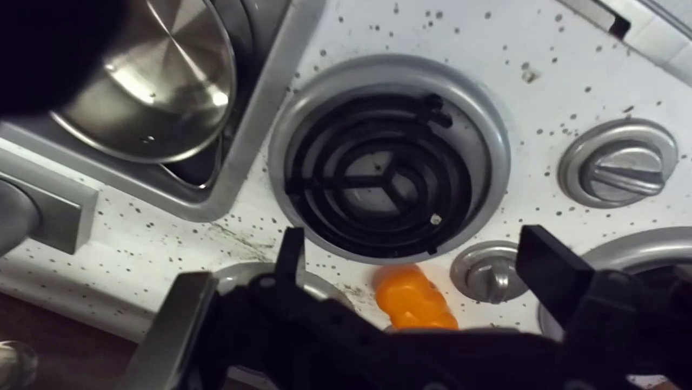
- burner (x, y): column 387, row 181
- sensor-to-stove near column 532, row 124 distance: 20.5cm.
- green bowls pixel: No green bowls in view.
